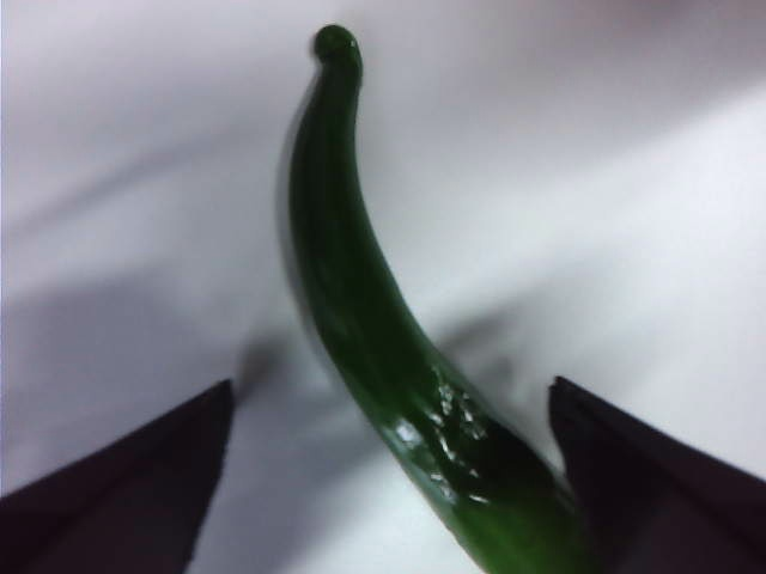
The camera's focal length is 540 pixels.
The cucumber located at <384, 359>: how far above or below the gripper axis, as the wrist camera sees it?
up by 1.5 centimetres

